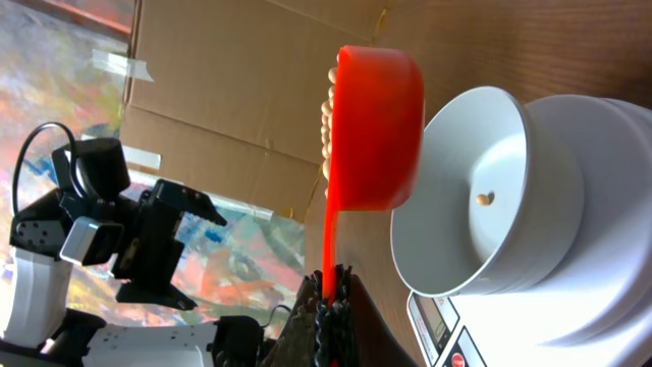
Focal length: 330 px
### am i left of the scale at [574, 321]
yes

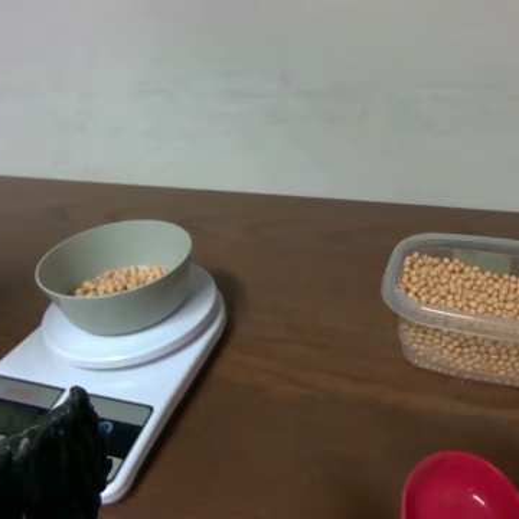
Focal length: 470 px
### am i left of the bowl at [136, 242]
no

